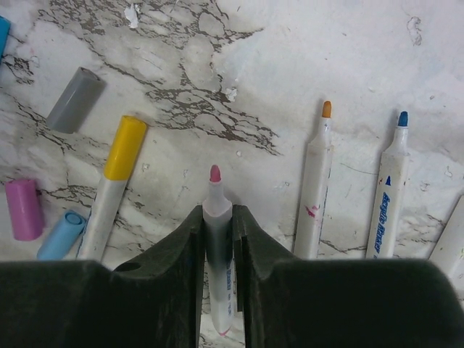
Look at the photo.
Depth of the pink cap at <22, 196> from the viewer? Round it.
14cm
How much farther forward along the tool axis is the yellow cap at <129, 135> than the fingertips? Round it.
2cm
Left or right: where is the white pen barrel at <110, 191> relative to the jaws?
left
How should I move, left or right, to get my gripper in line with the pink cap at <22, 196>?
left
